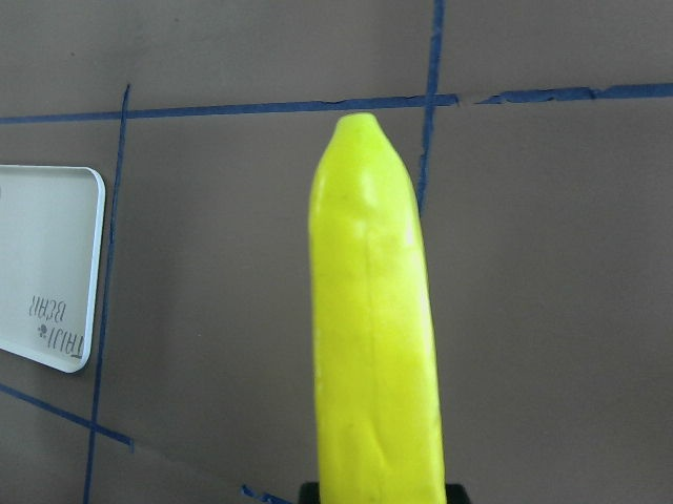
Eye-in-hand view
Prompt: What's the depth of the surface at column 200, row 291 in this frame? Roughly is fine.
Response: 21 in

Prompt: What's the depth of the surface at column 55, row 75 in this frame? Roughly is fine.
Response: 27 in

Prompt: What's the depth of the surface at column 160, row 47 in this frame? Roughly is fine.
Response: 23 in

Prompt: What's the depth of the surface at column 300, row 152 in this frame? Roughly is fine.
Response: 19 in

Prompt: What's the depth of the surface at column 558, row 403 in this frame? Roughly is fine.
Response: 15 in

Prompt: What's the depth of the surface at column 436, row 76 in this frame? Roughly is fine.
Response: 17 in

